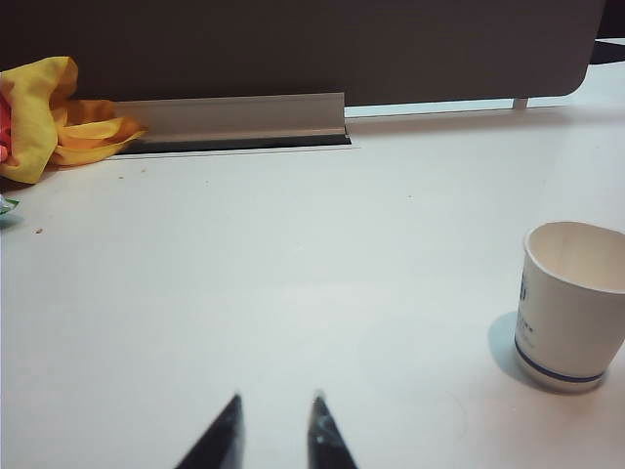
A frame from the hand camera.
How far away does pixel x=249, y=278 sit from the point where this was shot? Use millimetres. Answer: 384 millimetres
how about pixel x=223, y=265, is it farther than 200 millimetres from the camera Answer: yes
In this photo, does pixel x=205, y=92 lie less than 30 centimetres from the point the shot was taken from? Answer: no
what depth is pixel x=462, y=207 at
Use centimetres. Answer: 48.2 centimetres
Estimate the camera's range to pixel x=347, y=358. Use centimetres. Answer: 30.1 centimetres
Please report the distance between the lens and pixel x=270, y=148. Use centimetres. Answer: 66.6 centimetres
